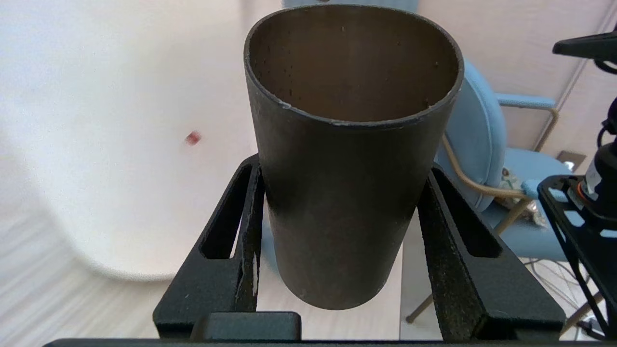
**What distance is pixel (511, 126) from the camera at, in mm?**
1305 millimeters

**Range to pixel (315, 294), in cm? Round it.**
15 centimeters

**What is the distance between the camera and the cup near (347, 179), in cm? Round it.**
10 centimeters

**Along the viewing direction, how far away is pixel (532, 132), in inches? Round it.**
51 inches

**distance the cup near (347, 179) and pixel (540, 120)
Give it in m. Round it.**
1.51 meters

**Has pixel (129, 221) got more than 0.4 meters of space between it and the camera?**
no

